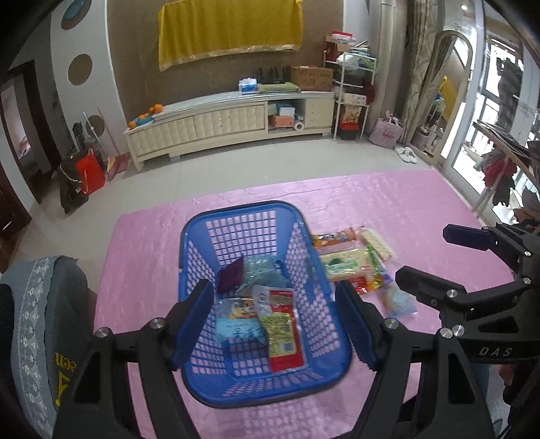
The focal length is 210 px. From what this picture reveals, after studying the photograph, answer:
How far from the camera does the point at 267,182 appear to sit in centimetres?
126.8

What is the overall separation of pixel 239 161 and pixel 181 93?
2.818 ft

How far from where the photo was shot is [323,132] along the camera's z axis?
166.2cm

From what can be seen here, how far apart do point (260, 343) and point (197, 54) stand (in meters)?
1.782

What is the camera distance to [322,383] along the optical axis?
154 millimetres

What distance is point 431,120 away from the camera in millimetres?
1739

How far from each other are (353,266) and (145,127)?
157.6 cm

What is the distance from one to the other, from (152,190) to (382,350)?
151.2cm

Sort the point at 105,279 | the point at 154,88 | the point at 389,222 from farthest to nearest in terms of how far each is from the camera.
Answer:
the point at 154,88 → the point at 389,222 → the point at 105,279

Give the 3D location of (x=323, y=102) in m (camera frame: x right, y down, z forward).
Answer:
(0.411, -1.004, 1.440)

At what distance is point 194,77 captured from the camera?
129.7cm

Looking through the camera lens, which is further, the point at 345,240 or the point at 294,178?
the point at 294,178

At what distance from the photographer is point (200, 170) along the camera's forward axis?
4.476 feet

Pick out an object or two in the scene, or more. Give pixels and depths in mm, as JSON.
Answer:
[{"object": "blue basket", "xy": [189, 266], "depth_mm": 263}]

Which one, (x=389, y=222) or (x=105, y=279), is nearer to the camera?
(x=105, y=279)

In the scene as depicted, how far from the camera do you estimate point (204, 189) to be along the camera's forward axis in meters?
1.237

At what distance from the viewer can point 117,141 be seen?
1.418 metres

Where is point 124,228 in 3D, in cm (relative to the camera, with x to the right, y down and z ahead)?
(-40.0, 0.6, 45.5)
